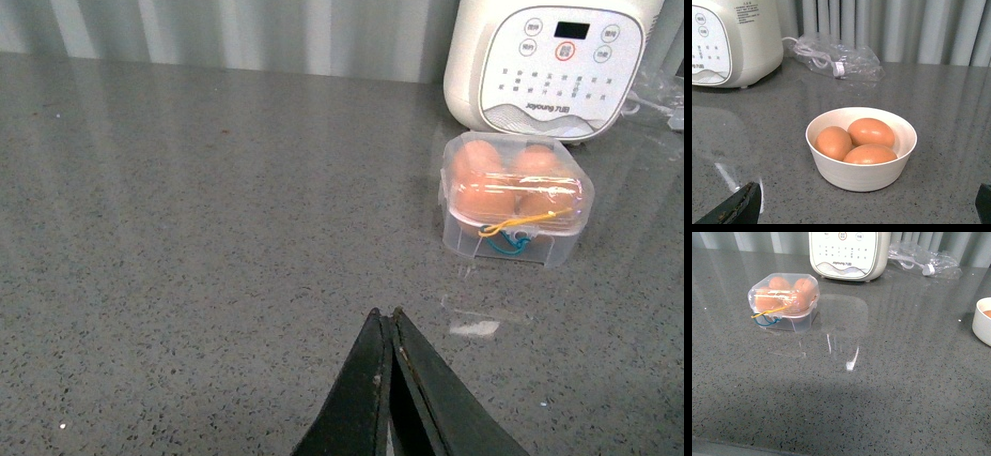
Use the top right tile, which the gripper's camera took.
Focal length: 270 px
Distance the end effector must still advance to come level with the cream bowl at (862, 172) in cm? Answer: roughly 11.6 cm
